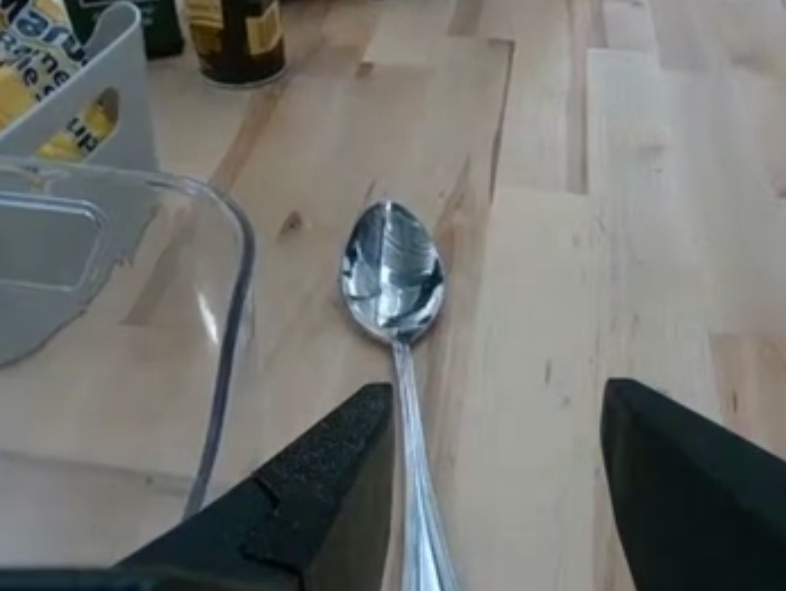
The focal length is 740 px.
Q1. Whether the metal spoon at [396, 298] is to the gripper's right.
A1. no

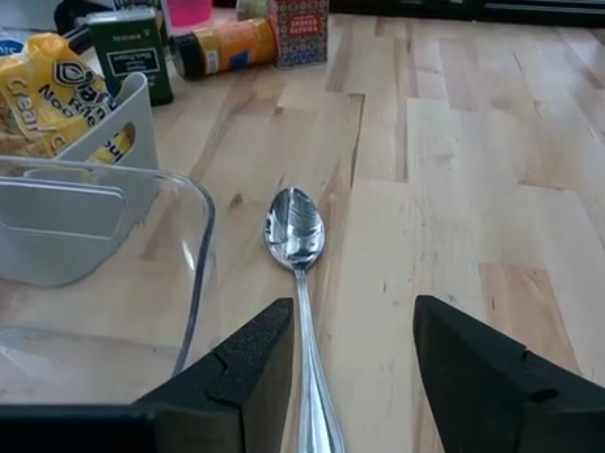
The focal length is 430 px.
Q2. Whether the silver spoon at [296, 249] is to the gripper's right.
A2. no

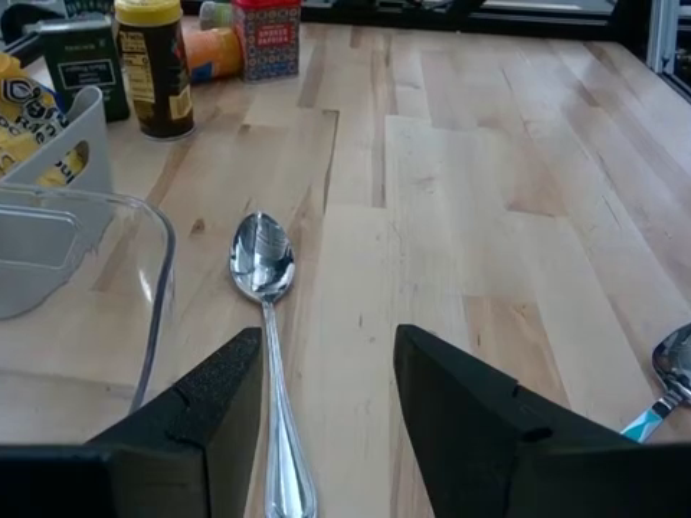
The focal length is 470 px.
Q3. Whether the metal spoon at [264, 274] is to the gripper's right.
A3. no

